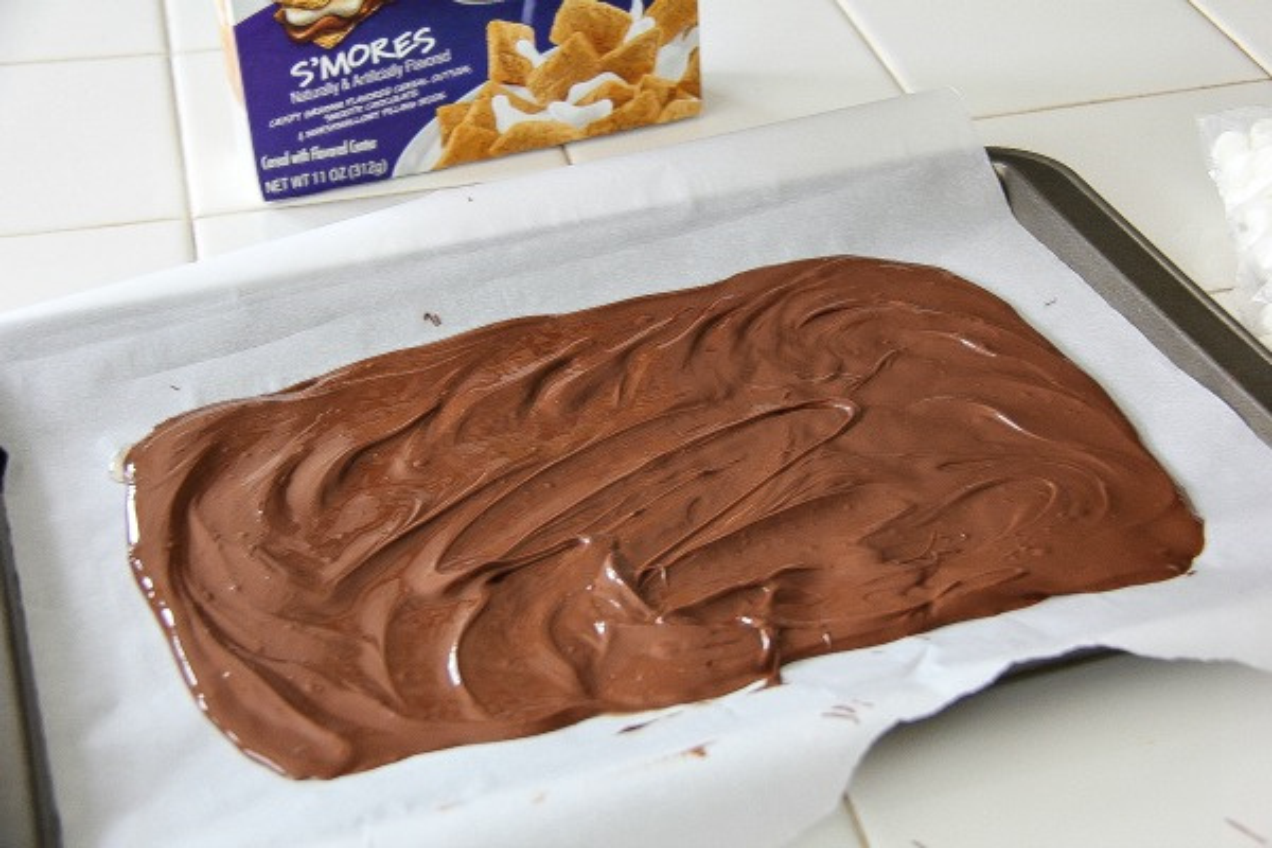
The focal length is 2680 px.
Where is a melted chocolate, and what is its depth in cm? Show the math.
Location: (628, 505)
Opposite edges: (145, 590), (1128, 429)
Size in pixels = √((1128 - 145)² + (590 - 429)²) = 996 px
Actual size ≈ 32.0 cm
Distance from the camera = focal length × actual size / size in pixels = 2680 × 32.0 / 996 = 86.1 cm
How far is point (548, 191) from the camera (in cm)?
97.3
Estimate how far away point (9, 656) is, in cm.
81.0
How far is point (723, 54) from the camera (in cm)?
111.5
